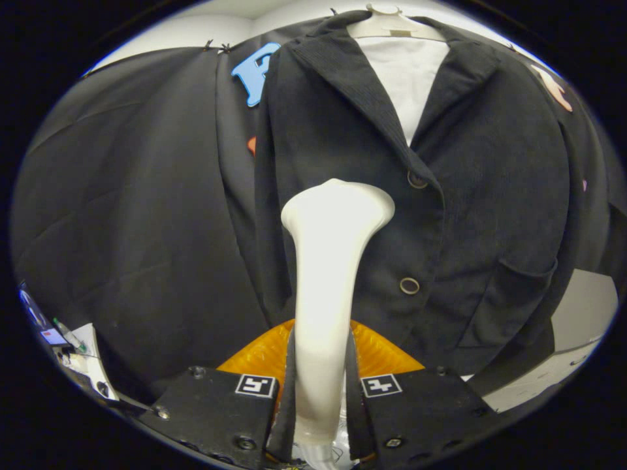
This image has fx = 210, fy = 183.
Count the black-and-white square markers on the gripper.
Two markers.
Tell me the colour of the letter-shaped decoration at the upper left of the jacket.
The letter-shaped decoration is light blue.
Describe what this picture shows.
A gripper with orange-yellow parts holds a smooth white handheld object, possibly a garment steamer, in front of a dark jacket on a hanger, with black fabric hanging behind it.
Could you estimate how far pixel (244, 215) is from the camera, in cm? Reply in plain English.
Approximately 79.6 centimetres.
